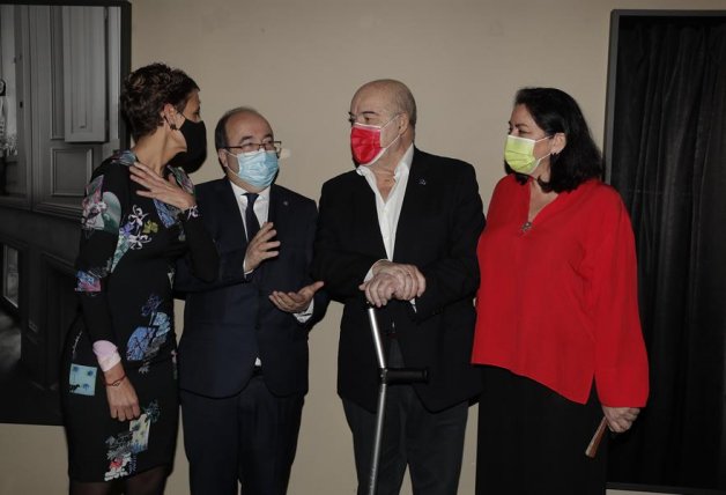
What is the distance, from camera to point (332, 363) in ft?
9.68

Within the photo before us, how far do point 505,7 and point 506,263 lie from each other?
1.22 meters

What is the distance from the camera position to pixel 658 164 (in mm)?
2727

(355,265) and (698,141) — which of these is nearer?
(355,265)

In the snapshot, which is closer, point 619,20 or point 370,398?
point 370,398

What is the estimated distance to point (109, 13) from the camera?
2.80 meters

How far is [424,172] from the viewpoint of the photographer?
2.28m

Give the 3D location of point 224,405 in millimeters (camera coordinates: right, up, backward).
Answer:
(-485, -555, -2305)

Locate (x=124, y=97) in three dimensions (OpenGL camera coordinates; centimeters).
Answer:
(-76, 48, -208)

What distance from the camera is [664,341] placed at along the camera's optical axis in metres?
2.75

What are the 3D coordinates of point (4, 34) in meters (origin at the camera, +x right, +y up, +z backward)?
(-1.56, 0.92, -2.84)

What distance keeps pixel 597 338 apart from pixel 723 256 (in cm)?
105

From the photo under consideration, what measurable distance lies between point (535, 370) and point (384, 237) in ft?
2.16

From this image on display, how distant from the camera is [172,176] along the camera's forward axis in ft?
7.30

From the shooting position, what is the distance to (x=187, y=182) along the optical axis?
2316 millimetres

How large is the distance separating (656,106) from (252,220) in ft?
5.63

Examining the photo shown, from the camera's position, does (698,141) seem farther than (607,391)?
Yes

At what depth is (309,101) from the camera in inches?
112

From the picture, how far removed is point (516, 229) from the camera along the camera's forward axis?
84.1 inches

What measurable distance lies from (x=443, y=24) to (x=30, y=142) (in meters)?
1.84

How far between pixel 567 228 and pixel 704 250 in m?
1.06
